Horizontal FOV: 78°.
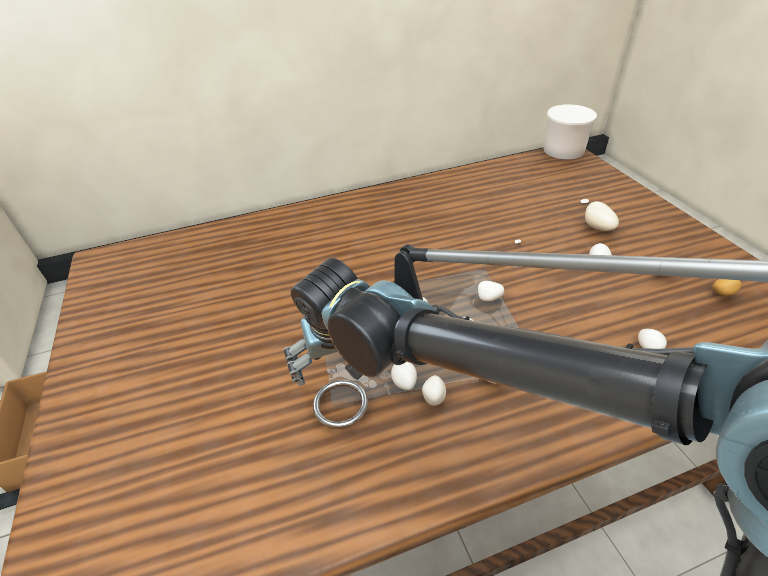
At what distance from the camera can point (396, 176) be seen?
9.445ft

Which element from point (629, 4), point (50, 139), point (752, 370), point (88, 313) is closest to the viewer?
point (752, 370)

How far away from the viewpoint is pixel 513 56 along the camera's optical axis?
2.650m

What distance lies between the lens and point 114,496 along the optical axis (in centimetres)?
85.2

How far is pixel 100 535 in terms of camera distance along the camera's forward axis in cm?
80.2

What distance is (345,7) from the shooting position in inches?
86.93

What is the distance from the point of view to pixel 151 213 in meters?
2.504

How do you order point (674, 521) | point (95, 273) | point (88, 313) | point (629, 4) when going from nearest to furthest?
point (88, 313), point (95, 273), point (674, 521), point (629, 4)

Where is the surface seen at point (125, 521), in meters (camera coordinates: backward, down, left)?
(-0.818, 0.404, 0.447)

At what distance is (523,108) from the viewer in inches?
113.60

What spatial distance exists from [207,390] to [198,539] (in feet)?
1.018

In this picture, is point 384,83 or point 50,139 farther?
point 384,83

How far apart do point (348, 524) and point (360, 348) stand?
0.395m

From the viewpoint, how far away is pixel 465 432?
3.000 feet

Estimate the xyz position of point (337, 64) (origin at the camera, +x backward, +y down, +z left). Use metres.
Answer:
(-2.355, -1.113, 0.232)

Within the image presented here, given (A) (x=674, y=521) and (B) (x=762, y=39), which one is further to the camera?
(B) (x=762, y=39)

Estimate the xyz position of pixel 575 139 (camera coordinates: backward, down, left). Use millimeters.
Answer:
(-1650, -518, -668)

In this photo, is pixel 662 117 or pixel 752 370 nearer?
pixel 752 370

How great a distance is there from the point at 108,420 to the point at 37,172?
71.00 inches

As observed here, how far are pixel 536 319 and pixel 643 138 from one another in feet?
7.893

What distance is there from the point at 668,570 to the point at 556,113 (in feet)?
4.873

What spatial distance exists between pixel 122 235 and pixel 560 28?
2657 millimetres

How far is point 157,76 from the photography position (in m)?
2.123
